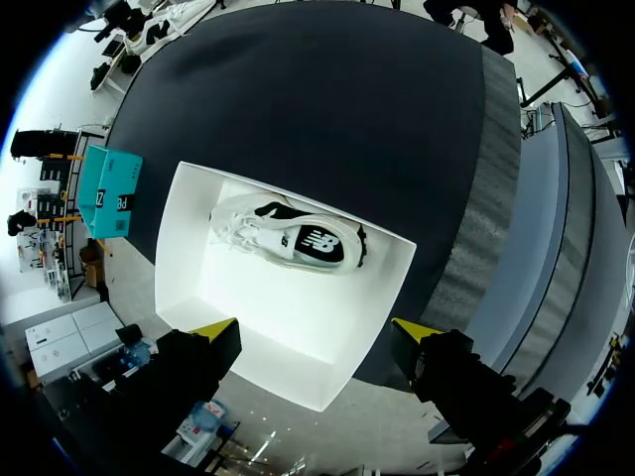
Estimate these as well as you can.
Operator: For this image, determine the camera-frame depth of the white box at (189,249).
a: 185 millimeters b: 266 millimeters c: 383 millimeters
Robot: c
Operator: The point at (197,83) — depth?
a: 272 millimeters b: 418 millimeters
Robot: b
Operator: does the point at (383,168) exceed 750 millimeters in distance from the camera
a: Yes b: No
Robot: b
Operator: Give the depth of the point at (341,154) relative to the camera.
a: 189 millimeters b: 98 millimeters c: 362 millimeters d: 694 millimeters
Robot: c
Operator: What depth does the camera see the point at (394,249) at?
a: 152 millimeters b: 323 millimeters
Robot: b
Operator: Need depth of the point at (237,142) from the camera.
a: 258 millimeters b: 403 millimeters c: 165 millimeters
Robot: b
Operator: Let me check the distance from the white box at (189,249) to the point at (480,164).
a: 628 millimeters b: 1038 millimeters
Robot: a
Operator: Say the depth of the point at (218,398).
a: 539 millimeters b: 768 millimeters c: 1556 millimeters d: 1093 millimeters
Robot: c
